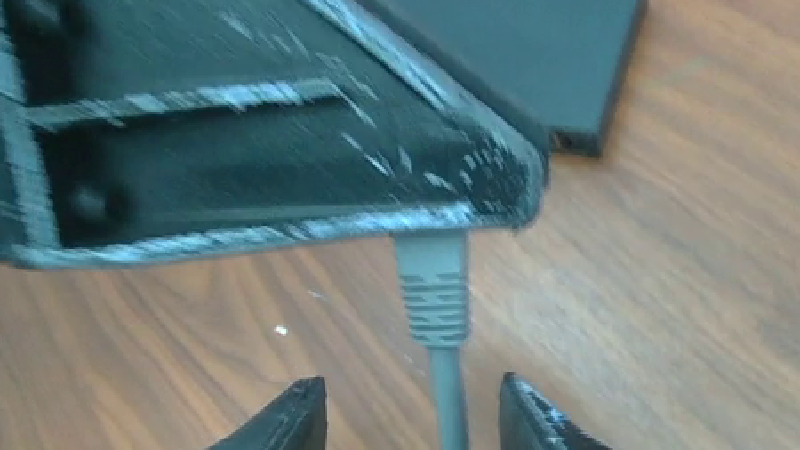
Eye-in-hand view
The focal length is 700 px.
[request] Using a heat-style depth colormap where near is light and far is dark, would the switch seen at [518, 41] or the grey plug seen at [432, 296] be the lighter patch? Answer the switch seen at [518, 41] or the grey plug seen at [432, 296].
[reply] the grey plug
[request] If both were identical tools, which would look larger to this wrist camera, the grey plug seen at [432, 296] or the switch seen at [518, 41]?
[reply] the grey plug
